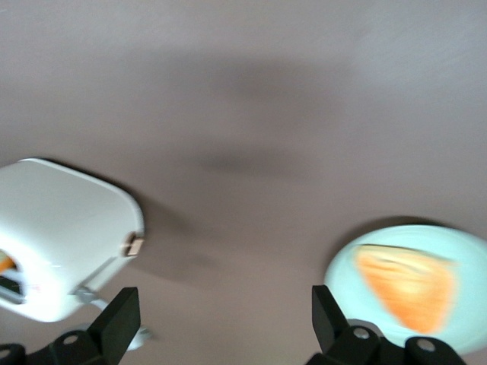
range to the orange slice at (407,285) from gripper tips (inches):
10.9
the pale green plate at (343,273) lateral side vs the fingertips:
right
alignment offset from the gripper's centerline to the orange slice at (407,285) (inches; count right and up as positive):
7.7, -3.5
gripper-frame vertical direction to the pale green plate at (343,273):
down
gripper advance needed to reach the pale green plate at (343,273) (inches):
8.8
